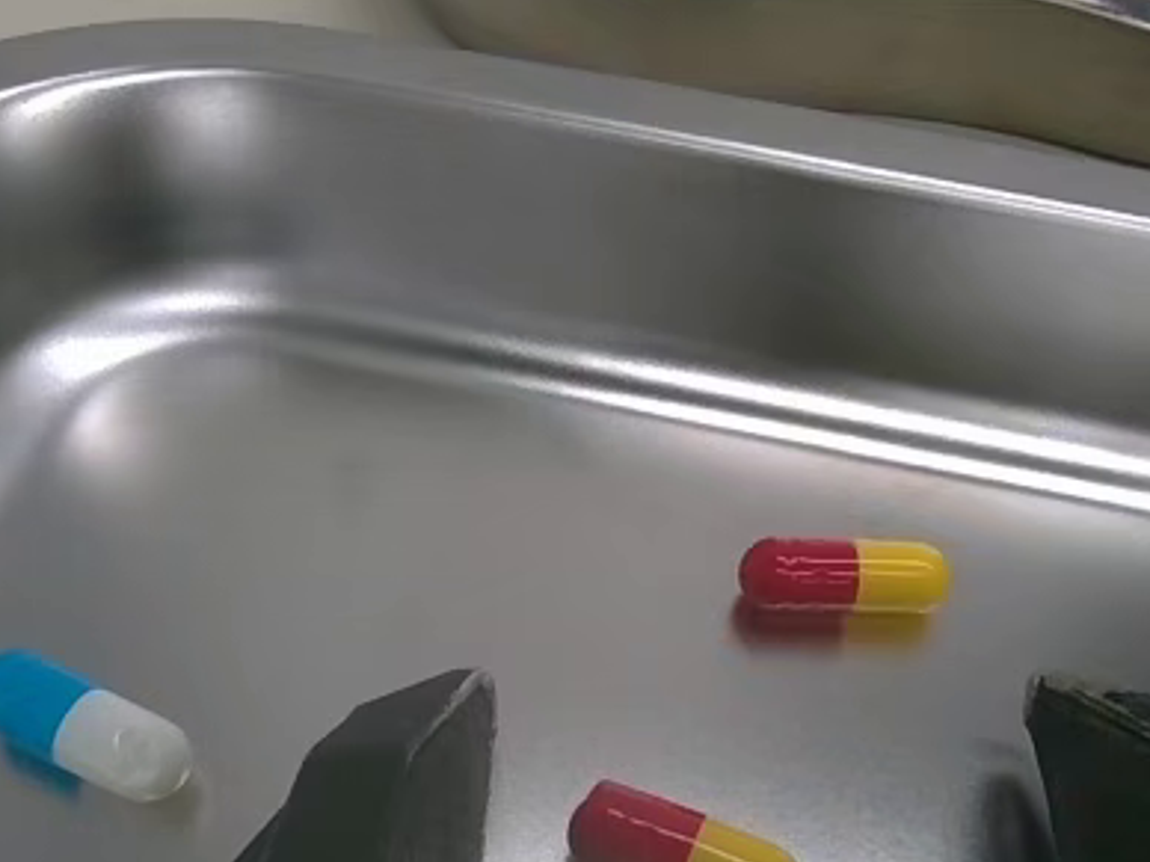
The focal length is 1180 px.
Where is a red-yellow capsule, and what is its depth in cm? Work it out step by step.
Pixel: (786, 573)
Endpoints: (739, 576), (949, 576)
Size in the image = 949 - 739 = 210 px
True size ~ 2.0 cm
Depth = focal length * true size / size in the image = 1180 * 2.0 / 210 = 11.2 cm
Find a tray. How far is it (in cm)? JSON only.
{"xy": [274, 374], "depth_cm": 12.8}
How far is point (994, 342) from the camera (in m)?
0.127
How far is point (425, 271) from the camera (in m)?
0.130
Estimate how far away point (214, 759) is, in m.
0.099
